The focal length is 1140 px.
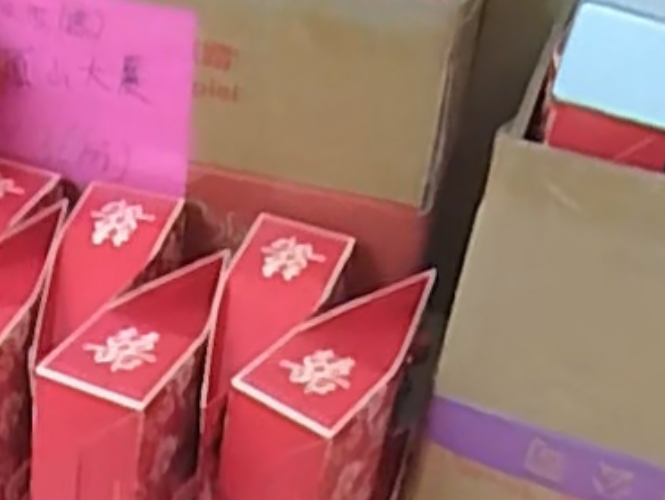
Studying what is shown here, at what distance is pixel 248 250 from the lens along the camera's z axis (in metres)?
0.743

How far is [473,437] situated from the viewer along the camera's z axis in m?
0.734

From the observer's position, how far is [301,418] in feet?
2.054

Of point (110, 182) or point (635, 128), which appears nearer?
point (635, 128)

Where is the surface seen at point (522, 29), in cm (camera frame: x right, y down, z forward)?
(17.2, -20.0, 104.1)

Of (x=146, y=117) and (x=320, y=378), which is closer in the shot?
(x=320, y=378)

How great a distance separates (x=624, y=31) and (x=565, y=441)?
0.845ft

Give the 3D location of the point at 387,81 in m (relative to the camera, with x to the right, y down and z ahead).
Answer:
(0.036, -0.110, 0.748)

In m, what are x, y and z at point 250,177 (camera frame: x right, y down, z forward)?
(-0.057, -0.051, 0.790)

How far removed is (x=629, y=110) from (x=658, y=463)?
0.220 meters

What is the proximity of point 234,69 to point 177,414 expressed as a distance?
8.97 inches

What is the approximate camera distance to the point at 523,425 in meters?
0.715

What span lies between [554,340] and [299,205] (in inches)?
7.89

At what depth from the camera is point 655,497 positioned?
0.713 m

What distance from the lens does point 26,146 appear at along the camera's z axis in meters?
0.820

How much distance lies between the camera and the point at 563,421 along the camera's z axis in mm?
705

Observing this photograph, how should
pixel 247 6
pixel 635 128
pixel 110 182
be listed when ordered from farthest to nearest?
pixel 110 182
pixel 247 6
pixel 635 128

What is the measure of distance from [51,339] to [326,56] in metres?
0.251

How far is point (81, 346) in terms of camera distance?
64.7cm

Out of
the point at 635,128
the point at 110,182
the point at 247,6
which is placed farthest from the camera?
the point at 110,182

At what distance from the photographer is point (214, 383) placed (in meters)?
0.647

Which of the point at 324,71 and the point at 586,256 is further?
the point at 324,71

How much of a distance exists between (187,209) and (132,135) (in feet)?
0.215
